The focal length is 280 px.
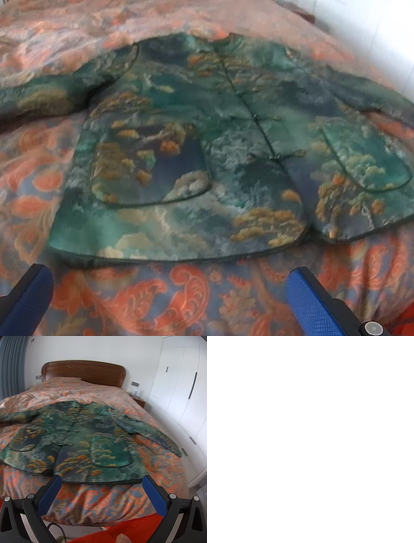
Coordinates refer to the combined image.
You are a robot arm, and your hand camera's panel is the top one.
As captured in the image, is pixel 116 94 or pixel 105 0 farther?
pixel 105 0

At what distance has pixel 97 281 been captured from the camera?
0.826 feet

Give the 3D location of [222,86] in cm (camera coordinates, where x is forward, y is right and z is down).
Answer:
(50.8, 3.1, -15.2)

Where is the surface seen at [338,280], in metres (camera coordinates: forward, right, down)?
(0.294, 0.166, 0.132)

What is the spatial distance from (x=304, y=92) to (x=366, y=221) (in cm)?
30.0

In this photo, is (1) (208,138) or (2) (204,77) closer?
(1) (208,138)

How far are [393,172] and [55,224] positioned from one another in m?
0.479

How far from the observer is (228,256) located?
257mm

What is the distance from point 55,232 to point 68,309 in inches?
3.30

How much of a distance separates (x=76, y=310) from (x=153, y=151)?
0.208 m

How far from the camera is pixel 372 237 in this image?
31.7 cm

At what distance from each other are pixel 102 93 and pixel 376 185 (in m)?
0.470

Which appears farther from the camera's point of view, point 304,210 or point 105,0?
point 105,0

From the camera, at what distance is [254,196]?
1.009 ft

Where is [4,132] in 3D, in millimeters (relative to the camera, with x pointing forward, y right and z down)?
(390, -348, -70)

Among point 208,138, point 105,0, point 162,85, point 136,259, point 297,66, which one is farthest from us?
point 105,0

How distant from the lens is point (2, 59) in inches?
22.97

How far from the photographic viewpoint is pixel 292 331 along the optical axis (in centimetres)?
25.5

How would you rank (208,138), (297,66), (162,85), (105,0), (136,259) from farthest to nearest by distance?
(105,0) > (297,66) > (162,85) > (208,138) > (136,259)

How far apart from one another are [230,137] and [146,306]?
0.244m

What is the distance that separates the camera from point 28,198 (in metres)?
0.303

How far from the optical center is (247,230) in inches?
10.89

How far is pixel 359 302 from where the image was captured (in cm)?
28.4
